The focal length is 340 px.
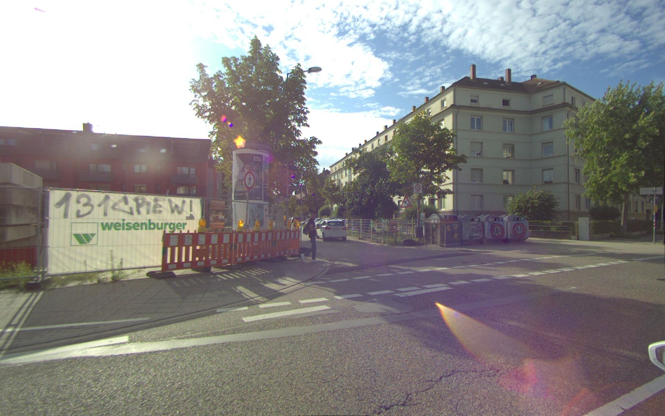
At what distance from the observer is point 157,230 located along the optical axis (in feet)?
28.7

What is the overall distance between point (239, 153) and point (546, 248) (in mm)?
14045

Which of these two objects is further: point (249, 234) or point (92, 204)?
point (249, 234)

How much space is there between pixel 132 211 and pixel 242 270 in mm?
3042

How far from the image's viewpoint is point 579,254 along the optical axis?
1269 centimetres

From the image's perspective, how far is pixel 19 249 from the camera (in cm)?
1190

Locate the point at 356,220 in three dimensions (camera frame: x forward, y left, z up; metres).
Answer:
(31.48, -1.98, -0.85)

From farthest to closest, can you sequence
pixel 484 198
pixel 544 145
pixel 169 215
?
pixel 544 145, pixel 484 198, pixel 169 215

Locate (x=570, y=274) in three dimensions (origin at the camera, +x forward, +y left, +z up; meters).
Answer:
(8.40, -5.80, -1.51)

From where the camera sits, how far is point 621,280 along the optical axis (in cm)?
766

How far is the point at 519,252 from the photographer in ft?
43.7

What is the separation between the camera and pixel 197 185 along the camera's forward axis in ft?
167

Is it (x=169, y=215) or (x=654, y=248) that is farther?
(x=654, y=248)

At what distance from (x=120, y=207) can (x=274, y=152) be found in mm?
7680

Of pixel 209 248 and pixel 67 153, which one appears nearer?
pixel 209 248

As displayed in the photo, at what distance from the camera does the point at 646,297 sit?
615cm

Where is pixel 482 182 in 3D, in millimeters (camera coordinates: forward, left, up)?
(40229, -17382, 3195)

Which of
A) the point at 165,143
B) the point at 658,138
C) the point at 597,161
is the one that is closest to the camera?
the point at 658,138

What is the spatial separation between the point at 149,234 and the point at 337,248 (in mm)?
9582

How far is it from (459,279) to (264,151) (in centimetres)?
851

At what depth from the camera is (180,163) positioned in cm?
5041

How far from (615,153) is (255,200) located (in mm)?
26919

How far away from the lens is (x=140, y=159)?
4800 centimetres
